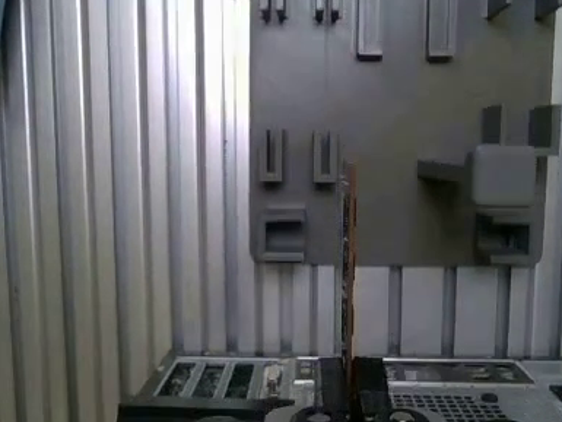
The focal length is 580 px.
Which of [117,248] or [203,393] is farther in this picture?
[117,248]

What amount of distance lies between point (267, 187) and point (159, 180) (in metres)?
0.077

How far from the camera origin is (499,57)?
1.272ft

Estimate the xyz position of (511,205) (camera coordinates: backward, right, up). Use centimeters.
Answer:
(-26.1, 10.6, 0.3)

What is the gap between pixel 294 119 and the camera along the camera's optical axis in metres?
0.397

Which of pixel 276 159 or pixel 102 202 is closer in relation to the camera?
pixel 276 159

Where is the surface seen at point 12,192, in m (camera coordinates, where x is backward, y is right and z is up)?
(-0.419, -0.192, 0.014)

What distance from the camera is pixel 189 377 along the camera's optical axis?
374 millimetres

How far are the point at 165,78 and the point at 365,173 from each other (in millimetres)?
154

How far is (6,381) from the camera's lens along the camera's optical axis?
1.415ft

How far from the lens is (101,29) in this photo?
405 millimetres

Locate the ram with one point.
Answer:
[346, 251]

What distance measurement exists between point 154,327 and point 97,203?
3.87 inches

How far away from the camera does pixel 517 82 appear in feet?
1.276

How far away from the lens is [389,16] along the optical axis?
0.386 m

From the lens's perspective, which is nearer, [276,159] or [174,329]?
[276,159]

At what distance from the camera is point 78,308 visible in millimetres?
423

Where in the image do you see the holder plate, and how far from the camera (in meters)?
[405, 56], 0.389 meters

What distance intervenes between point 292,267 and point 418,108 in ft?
0.464
